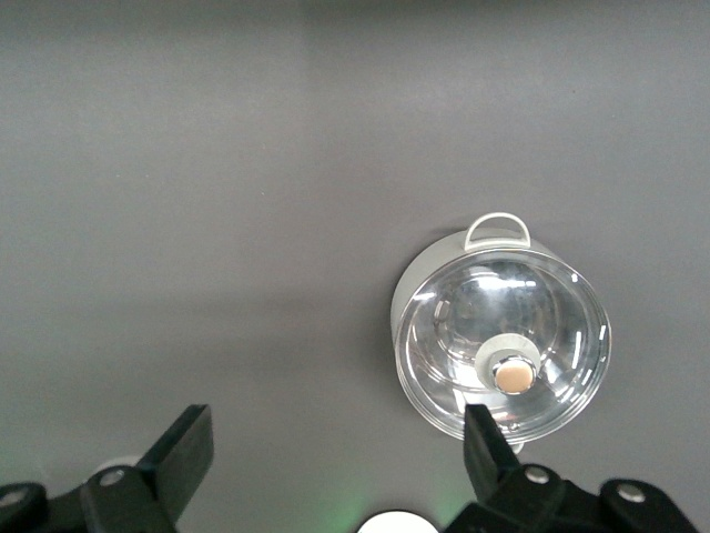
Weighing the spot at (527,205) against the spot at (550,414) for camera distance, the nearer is the spot at (550,414).
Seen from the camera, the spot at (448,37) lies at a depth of 529 mm.
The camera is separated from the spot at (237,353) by 650 mm.
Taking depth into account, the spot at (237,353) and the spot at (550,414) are 436 mm apart.
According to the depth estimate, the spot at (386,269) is 604 mm from the camera.
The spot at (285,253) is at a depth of 608 mm.
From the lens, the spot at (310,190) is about 584 mm away.
